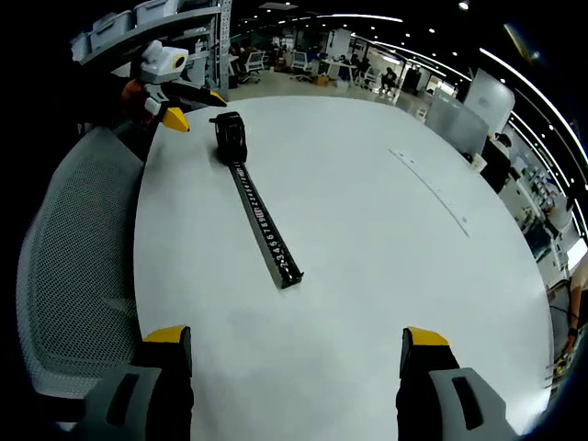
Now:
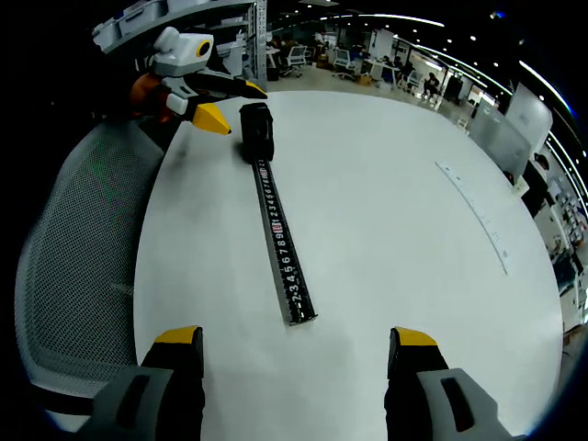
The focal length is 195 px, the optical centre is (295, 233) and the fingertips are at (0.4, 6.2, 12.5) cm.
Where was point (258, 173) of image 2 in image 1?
[236, 172]
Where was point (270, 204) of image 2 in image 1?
[250, 196]
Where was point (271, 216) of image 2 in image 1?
[253, 205]
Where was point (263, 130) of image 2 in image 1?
[237, 136]
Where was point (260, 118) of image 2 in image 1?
[233, 126]
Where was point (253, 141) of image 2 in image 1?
[228, 146]
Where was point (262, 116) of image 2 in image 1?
[235, 123]
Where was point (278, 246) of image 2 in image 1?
[267, 236]
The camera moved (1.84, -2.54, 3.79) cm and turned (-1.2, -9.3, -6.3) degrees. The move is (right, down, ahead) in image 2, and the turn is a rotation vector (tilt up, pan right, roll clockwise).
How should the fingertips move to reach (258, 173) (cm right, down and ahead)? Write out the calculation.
Match in image 1: (236, 172)
Lens distortion: too large to triangulate
Estimated depth: about 26.0 cm
Right of the camera: about -5.2 cm
Down from the camera: about -8.5 cm
Offset = (right, down, depth) - fingertips = (-5.2, -8.5, 26.0) - (0.4, 6.2, 12.5) = (-5.6, -14.7, 13.5) cm
Is that point where the fingertips would close? no
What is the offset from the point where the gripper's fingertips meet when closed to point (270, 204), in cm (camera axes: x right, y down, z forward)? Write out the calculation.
Match in image 1: (250, 196)
Lens distortion: small
Without the rotation = (250, 196) rotated by (1.2, 9.3, 6.3) degrees = (287, 190)
Parallax in x = 287 - 270 = 17 px
Pixels from centre = 287 - 295 = -8 px
Depth = (focal length * move right - pixels from centre * move ahead) / parallax = (195 * 1.84 - (-8) * 3.79) / 17 = (358.8 - (-30.32)) / 17 = 389.12 / 17 = 22.9 cm
Right of the camera = (x - centre x) * depth / focal length = (270 - 295) * 22.9 / 195 = -2.9 cm
Down from the camera = (y - centre y) * depth / focal length = (204 - 233) * 22.9 / 195 = -3.4 cm
Offset = (right, down, depth) - fingertips = (-2.9, -3.4, 22.9) - (0.4, 6.2, 12.5) = (-3.3, -9.6, 10.4) cm
Is that point where the fingertips would close? no
